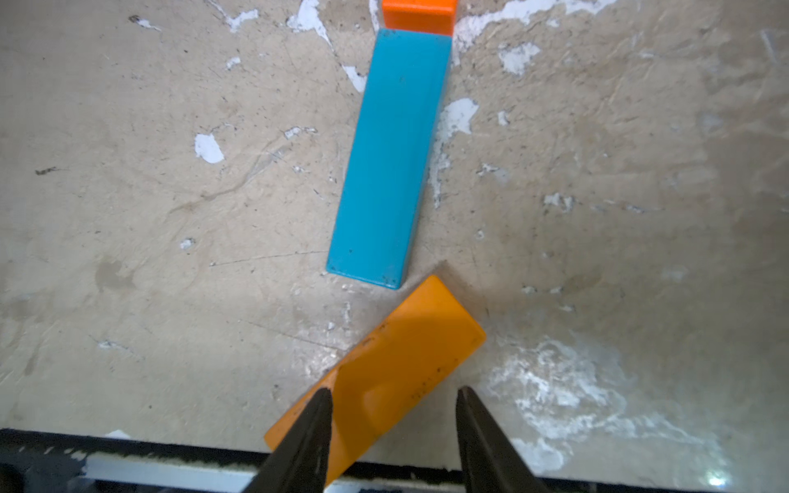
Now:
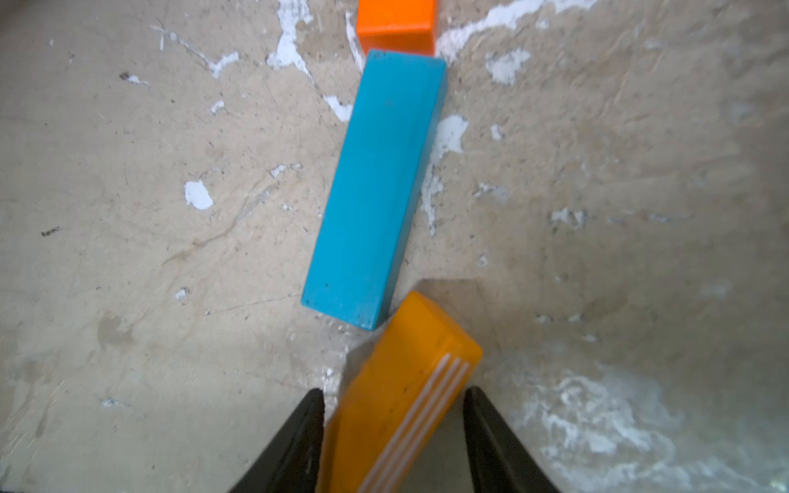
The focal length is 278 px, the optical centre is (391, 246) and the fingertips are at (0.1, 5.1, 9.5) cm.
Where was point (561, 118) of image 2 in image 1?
[561, 112]
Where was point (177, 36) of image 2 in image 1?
out of view
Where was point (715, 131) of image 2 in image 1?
[689, 138]
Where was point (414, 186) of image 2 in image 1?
[427, 161]
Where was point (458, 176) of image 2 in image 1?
[465, 155]
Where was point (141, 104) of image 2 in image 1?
[151, 50]
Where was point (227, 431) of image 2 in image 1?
[227, 375]
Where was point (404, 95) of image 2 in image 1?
[424, 72]
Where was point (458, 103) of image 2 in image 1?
[470, 87]
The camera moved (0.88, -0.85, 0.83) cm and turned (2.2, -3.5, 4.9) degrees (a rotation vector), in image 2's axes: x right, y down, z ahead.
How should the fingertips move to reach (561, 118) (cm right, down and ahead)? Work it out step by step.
Match in image 1: (561, 112)
Lens distortion: small, but non-square pixels can throw off triangulation
Depth: about 10.0 cm
Right of the camera: about 6.1 cm
Down from the camera: about -4.3 cm
Offset = (right, down, depth) - fingertips = (6.1, -4.3, 10.0) - (0.1, 5.1, 9.5) = (6.0, -9.4, 0.5) cm
Is that point where the fingertips would close? no
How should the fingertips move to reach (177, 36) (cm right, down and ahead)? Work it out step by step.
Match in image 1: out of view, so can't triangulate
Depth: about 13.9 cm
Right of the camera: about -10.8 cm
Down from the camera: about -9.8 cm
Offset = (right, down, depth) - fingertips = (-10.8, -9.8, 13.9) - (0.1, 5.1, 9.5) = (-10.9, -14.9, 4.4) cm
Is that point where the fingertips would close? no
